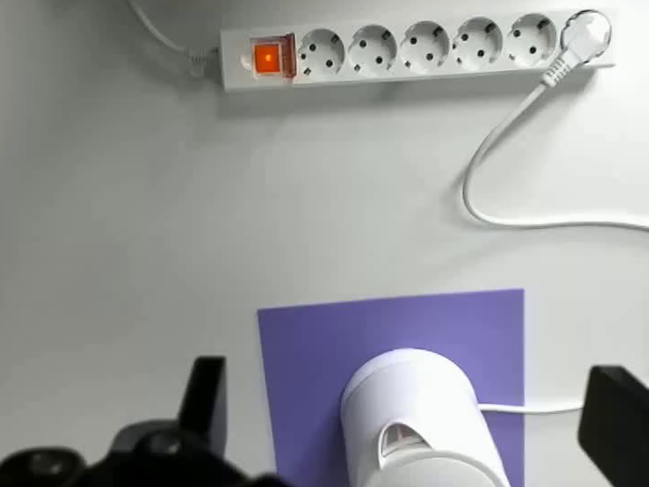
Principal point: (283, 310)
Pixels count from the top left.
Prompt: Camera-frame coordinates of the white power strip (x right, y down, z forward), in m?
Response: (0.145, -0.219, 0.550)

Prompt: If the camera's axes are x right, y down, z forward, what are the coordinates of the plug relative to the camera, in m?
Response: (0.240, -0.220, 0.525)

